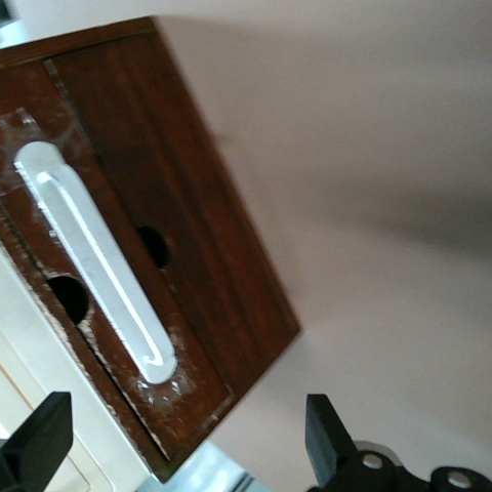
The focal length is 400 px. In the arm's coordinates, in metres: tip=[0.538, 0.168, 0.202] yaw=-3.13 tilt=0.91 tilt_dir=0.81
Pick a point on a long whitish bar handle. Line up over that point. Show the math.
Long whitish bar handle: at (95, 265)
Spot straight below the gripper: (406, 159)
Offset right in the picture ≈ -0.145 m
Offset up in the picture ≈ -0.066 m
Picture right, in the arm's axes = (cos(yaw), sin(yaw)) = (cos(-3.13), sin(-3.13)) = (-1.000, -0.012)
Picture up, in the arm's axes = (-sin(yaw), cos(yaw)) = (0.012, -1.000)
Move = offset right * picture right + offset up * picture up = -0.145 * (-1.000, -0.012) + (-0.066) * (0.012, -1.000) = (0.144, 0.068) m
Goal = tip + move = (0.538, 0.168) + (0.144, 0.068) = (0.682, 0.236) m
Distance to move = sqrt(0.144^2 + 0.068^2) = 0.159 m
Lined up already (within 0.02 m)? 0.159 >= 0.02, so no
